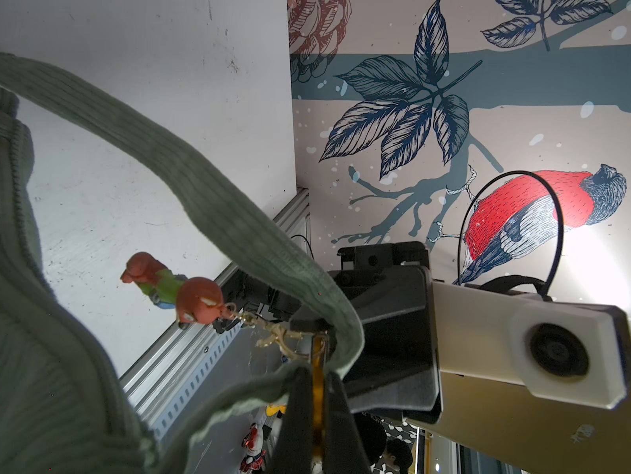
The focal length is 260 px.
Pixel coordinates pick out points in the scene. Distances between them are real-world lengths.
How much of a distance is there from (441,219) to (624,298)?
16.33 inches

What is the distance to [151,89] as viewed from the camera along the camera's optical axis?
0.920ft

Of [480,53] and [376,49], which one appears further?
[376,49]

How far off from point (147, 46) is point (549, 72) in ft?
2.016

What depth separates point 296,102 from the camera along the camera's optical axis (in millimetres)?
643

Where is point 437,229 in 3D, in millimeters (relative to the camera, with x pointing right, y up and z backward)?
(311, 18, -672)

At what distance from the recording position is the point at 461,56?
48.6 centimetres

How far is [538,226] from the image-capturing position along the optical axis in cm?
57.9

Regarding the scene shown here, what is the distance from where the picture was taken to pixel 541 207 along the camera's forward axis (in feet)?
1.833

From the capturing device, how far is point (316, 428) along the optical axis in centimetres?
7.4

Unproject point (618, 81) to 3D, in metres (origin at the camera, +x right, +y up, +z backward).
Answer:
(0.500, 0.239, -0.425)

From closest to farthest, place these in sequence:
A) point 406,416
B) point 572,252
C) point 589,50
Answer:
point 406,416 → point 589,50 → point 572,252

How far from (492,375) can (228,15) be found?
46.8cm

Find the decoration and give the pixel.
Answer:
[167, 285]

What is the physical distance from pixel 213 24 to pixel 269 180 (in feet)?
0.844

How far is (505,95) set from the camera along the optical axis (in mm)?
490

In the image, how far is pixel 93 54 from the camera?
0.227 meters

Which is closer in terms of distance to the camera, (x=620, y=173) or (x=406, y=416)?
(x=406, y=416)
